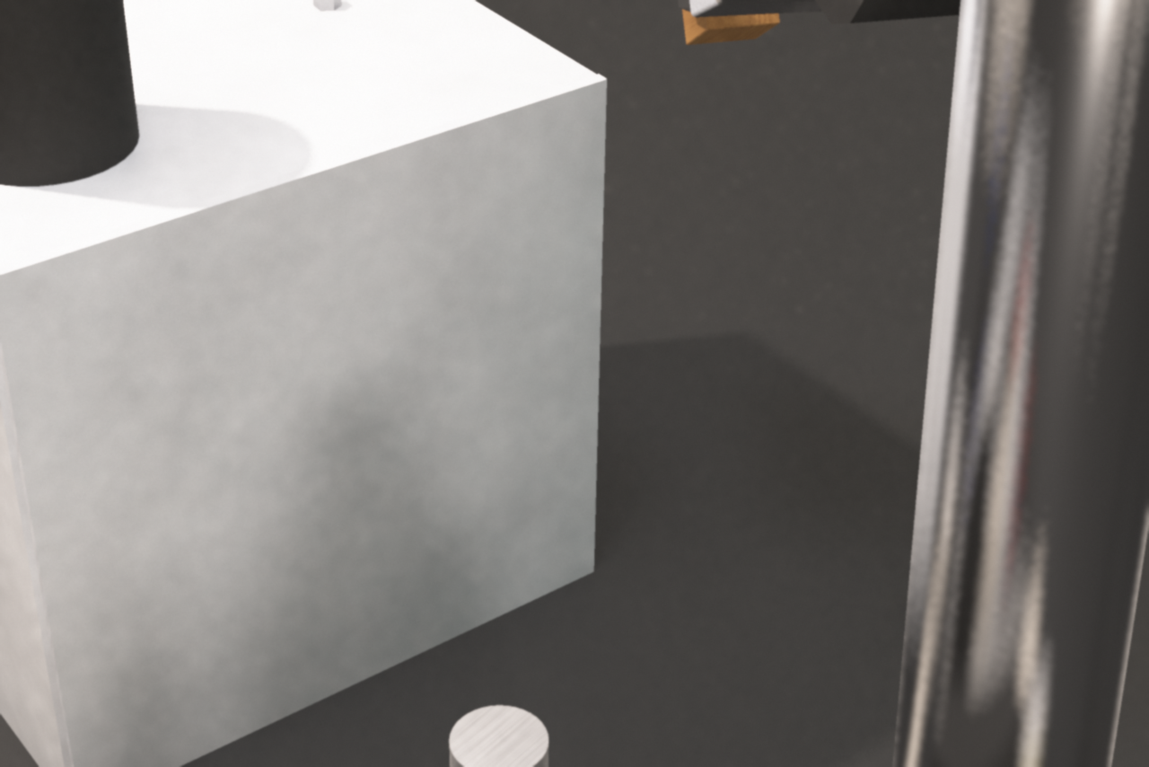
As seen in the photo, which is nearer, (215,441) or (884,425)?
(215,441)

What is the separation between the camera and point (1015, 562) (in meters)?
0.672

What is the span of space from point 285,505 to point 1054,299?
48.0cm

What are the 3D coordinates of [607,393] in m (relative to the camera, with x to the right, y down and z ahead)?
(0.021, 0.007, 1.317)

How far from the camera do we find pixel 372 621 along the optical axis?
1078 millimetres

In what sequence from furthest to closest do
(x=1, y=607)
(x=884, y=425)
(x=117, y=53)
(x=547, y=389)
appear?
(x=884, y=425), (x=547, y=389), (x=1, y=607), (x=117, y=53)

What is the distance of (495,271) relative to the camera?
1.012 m

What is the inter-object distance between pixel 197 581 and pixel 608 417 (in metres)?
0.376

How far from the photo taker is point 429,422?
1034 mm

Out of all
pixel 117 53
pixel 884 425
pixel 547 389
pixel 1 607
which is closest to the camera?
pixel 117 53

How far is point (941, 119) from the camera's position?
1638mm

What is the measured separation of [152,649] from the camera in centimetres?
99.2

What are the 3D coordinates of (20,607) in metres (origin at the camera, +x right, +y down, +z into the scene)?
(-0.259, 0.105, 0.964)

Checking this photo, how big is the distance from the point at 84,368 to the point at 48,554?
3.70 inches

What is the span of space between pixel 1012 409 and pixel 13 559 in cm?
50.0

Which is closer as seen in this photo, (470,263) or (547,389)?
(470,263)

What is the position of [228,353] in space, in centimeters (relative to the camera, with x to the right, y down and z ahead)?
(-15.7, -1.4, 93.4)

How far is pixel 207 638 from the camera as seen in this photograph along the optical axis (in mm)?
1011

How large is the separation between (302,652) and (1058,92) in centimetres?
58.4

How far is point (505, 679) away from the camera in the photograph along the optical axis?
3.600 ft

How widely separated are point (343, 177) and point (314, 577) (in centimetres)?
22.1

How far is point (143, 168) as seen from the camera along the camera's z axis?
917 mm
